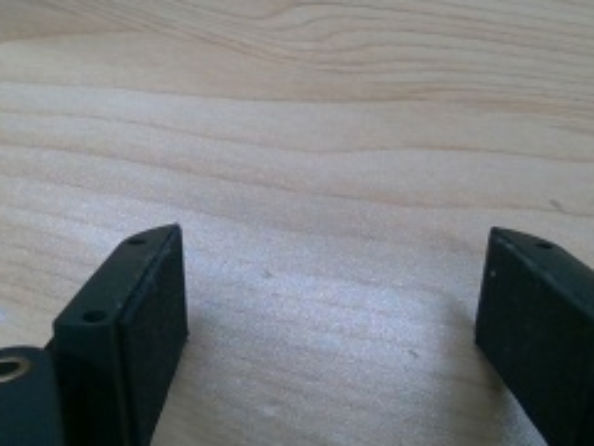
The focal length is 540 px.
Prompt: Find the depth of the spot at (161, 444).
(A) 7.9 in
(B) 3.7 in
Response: B

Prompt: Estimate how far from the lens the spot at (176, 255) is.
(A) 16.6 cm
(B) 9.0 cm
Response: B

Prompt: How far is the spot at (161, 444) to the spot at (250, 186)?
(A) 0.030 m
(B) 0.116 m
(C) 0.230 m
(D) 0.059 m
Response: D

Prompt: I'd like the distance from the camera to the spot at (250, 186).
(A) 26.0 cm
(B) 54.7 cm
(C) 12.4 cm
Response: C

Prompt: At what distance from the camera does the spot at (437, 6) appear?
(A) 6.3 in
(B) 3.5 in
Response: A

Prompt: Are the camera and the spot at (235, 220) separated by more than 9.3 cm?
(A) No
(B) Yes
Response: B

